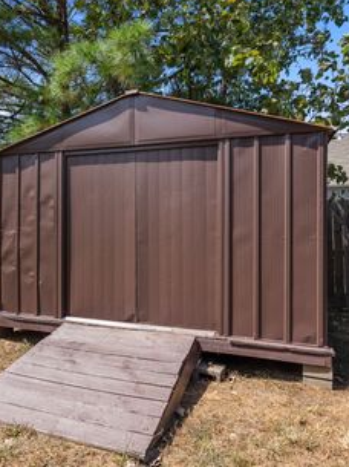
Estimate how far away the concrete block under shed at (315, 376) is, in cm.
360.2
